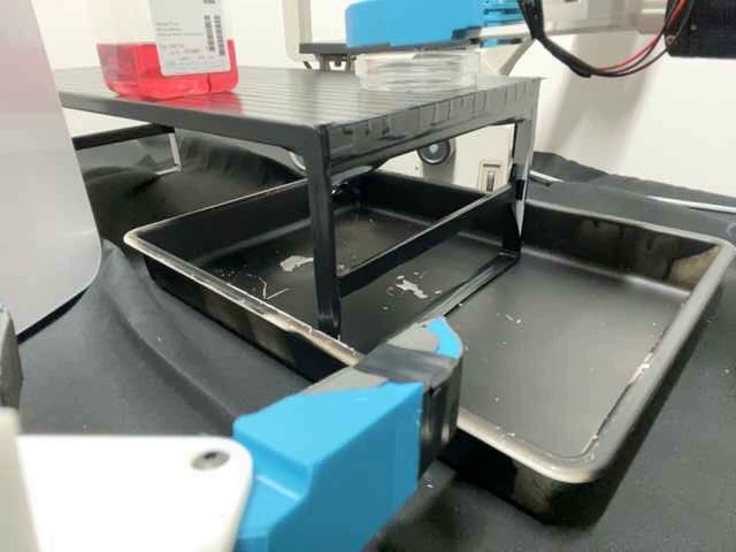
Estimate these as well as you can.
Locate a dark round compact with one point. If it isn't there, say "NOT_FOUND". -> NOT_FOUND
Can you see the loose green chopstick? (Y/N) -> N.
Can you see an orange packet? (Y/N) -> N.
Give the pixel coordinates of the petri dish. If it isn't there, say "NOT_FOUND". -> (415, 70)
